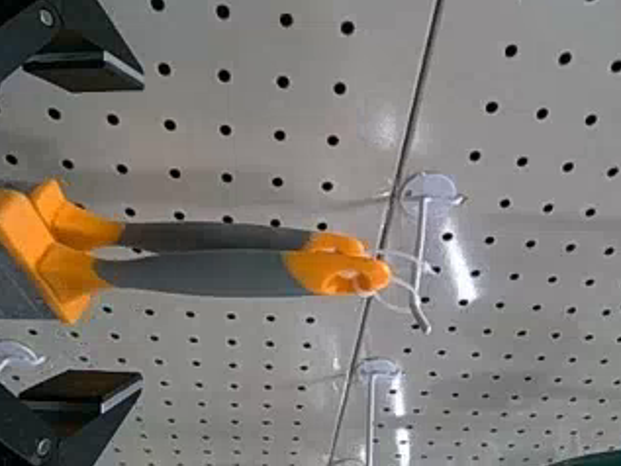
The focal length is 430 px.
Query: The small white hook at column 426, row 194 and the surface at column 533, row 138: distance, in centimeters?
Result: approx 6.8 cm
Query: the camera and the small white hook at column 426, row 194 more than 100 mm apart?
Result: yes
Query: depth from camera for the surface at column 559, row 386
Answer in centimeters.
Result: Estimated at 37.2 cm.
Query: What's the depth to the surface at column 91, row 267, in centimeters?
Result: It's 17.7 cm away.
